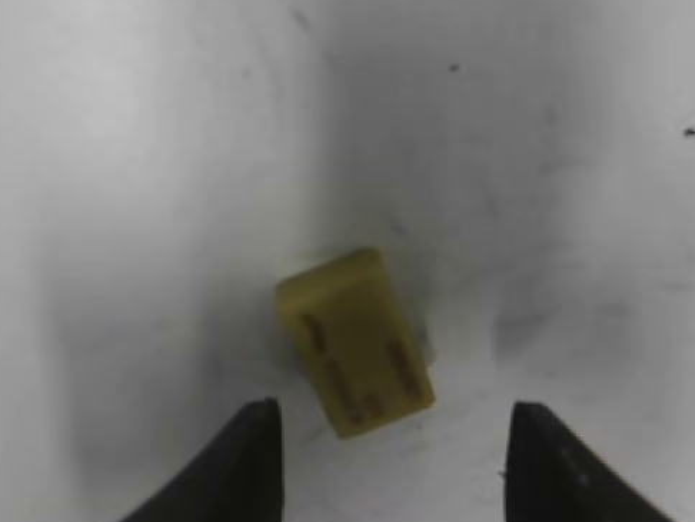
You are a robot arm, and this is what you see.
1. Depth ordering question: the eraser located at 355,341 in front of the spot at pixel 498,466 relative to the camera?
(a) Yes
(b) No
(a)
